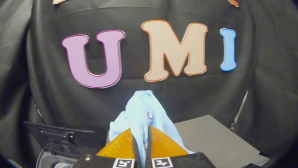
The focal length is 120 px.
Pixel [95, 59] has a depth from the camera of 479 mm.
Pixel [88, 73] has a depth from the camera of 504 mm.
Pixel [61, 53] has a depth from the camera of 451 mm.
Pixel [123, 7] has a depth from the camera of 399 mm.
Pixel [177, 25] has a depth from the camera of 466 mm.
